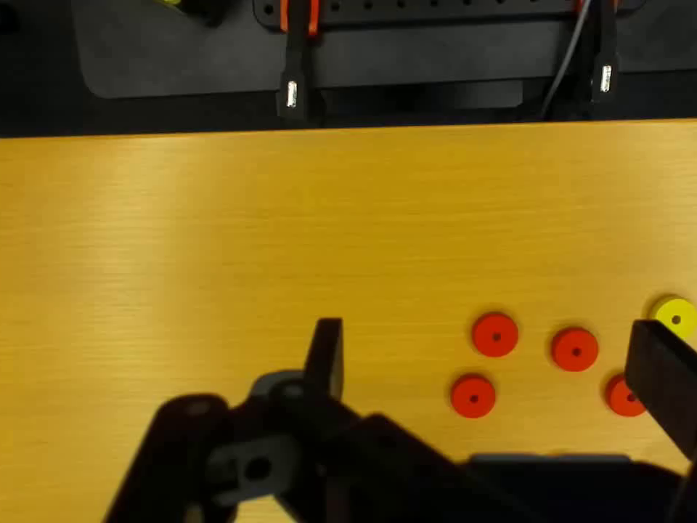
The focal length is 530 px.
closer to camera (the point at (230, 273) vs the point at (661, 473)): The point at (661, 473).
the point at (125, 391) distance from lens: 47cm.
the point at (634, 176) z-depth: 40cm.
